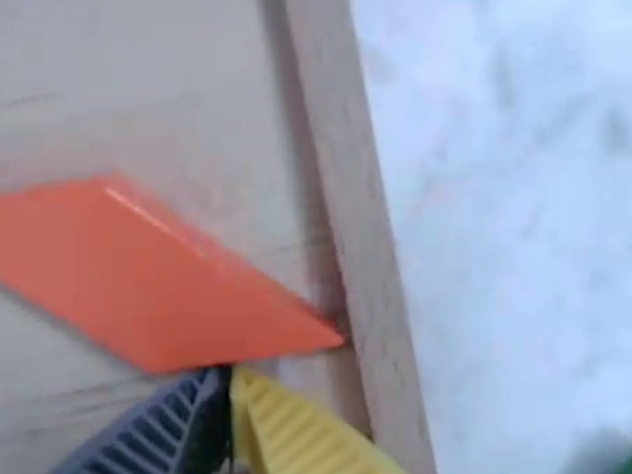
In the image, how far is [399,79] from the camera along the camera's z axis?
10.9 centimetres

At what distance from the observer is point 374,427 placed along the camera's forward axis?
11.7cm

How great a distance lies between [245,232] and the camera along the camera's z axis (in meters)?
0.111

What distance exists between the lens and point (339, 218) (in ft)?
0.350

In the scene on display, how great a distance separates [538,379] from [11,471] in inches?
4.11

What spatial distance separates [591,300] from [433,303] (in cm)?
2.9

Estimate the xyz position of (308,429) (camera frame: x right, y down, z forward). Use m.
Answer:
(-0.001, 0.031, 0.101)

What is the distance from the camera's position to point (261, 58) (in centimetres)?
10.4

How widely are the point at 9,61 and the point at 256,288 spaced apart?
2.17 inches

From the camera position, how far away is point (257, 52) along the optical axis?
0.104 meters

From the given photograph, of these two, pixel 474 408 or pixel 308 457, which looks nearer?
pixel 308 457

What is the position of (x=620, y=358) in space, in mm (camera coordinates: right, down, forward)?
(57, 23, 123)

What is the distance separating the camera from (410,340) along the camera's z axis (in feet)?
0.368

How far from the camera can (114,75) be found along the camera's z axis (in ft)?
0.340

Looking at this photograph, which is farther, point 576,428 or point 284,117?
point 576,428

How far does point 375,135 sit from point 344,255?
2.1 cm

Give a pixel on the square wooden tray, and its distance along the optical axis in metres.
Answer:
[360,281], 0.109 metres

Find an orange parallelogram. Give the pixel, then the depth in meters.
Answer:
[122,275], 0.105 meters
